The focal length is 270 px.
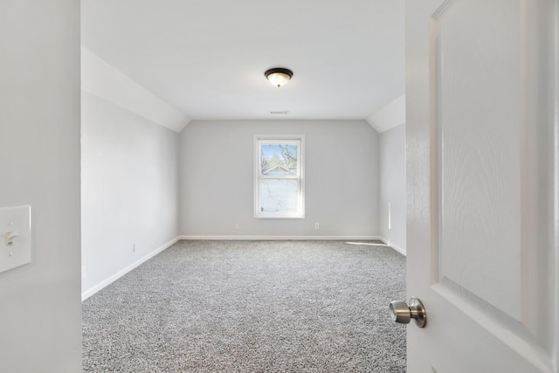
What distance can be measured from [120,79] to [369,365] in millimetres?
3492

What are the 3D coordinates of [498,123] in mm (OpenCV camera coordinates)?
(327, -94, 405)

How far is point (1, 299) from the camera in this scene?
48cm

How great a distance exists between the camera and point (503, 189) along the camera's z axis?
40 cm

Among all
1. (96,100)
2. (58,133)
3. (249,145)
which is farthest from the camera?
(249,145)

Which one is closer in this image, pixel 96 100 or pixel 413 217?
pixel 413 217

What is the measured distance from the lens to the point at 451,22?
52 centimetres

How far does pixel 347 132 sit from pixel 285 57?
3.02m

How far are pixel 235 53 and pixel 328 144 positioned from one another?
3143 mm

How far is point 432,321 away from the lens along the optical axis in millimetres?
587

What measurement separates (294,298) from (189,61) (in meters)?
2.55

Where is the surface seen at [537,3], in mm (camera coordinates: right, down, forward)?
(326, -232, 343)

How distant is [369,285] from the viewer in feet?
10.1

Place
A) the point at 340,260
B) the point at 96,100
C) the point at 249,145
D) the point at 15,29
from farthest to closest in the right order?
the point at 249,145, the point at 340,260, the point at 96,100, the point at 15,29

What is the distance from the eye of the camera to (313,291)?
2.89m

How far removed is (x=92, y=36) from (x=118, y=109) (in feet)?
4.20

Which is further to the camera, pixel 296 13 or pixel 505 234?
pixel 296 13

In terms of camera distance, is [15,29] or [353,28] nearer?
[15,29]

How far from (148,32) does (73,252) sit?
2.05 m

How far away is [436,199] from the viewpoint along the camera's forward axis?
58cm

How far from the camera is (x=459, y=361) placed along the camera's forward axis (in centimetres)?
49

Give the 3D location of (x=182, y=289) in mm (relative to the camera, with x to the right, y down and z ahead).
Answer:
(-1041, 1112, 2926)

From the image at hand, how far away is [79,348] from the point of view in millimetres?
682
